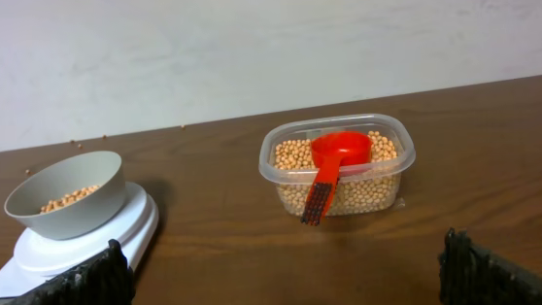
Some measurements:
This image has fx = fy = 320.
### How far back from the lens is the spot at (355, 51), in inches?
Its depth is about 22.1 inches.

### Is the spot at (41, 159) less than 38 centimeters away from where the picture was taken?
No.

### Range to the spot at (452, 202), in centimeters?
It's 33.2 centimeters away.

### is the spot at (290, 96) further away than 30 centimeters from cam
Yes.

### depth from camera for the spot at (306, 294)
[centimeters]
Its depth is about 27.1 centimeters.

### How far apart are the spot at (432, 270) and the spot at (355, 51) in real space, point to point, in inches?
I get 16.1 inches.

